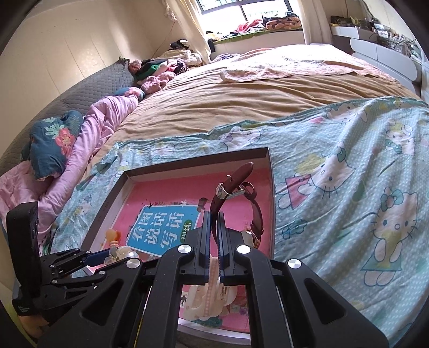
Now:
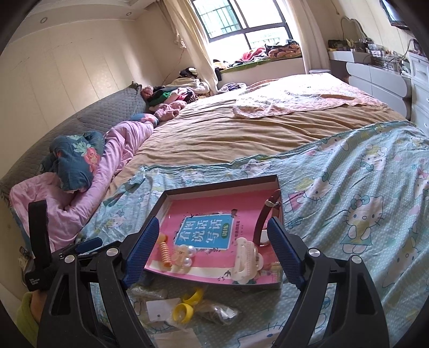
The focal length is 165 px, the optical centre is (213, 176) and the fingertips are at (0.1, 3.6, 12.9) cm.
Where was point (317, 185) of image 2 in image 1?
[331, 168]
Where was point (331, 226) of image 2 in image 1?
[352, 240]
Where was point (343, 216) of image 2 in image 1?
[370, 224]
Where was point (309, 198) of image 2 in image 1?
[318, 187]
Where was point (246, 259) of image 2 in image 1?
[205, 289]
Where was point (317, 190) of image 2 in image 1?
[330, 175]
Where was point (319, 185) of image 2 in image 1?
[334, 167]
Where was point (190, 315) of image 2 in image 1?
out of view
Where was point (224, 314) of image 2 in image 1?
out of view
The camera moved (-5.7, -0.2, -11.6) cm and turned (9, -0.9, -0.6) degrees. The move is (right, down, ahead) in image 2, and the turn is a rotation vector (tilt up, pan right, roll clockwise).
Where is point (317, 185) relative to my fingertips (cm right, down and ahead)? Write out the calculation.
Match in image 1: (331, 168)
Lens distortion: too large to triangulate
Depth ≈ 28.2 cm
Right of the camera ≈ 20.9 cm
Down from the camera ≈ 1.9 cm
From the fingertips = (right, down, depth) − fingertips = (20.9, 1.9, 28.2) − (0.1, 3.6, 12.9) = (20.8, -1.7, 15.3) cm
Would the fingertips close on that exact spot? no
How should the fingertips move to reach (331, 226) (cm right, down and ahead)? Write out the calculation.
Match in image 1: (352, 240)
Lens distortion: too large to triangulate
Depth ≈ 21.2 cm
Right of the camera ≈ 19.5 cm
Down from the camera ≈ 8.3 cm
From the fingertips = (right, down, depth) − fingertips = (19.5, 8.3, 21.2) − (0.1, 3.6, 12.9) = (19.4, 4.7, 8.3) cm
Would the fingertips close on that exact spot? no
